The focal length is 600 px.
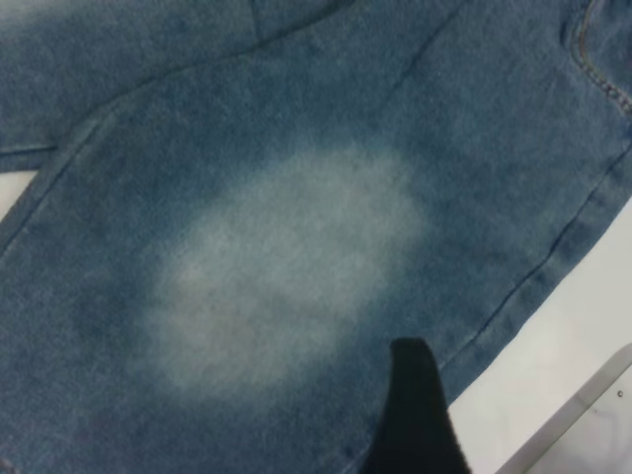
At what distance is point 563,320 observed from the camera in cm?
31.7

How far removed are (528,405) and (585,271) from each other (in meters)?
0.077

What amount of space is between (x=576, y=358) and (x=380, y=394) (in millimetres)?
112

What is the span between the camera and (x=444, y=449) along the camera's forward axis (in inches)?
3.38

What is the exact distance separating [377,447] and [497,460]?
0.774ft

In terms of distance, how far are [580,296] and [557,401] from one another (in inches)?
2.19

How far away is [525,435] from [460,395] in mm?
39

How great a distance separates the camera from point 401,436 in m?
0.090

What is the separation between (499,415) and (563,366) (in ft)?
0.143

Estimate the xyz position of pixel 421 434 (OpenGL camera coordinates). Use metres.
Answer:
(0.015, -0.028, -0.090)

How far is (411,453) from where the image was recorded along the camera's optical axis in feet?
0.279

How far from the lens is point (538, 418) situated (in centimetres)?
30.5

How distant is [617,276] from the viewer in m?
0.326

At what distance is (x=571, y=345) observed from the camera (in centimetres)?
31.5

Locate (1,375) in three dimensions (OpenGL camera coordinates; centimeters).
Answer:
(-12.5, -5.1, -23.8)

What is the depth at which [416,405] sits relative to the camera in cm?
9.8

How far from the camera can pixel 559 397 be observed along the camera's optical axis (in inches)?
12.17

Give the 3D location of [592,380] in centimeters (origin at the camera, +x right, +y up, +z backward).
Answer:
(13.8, -7.0, -31.2)
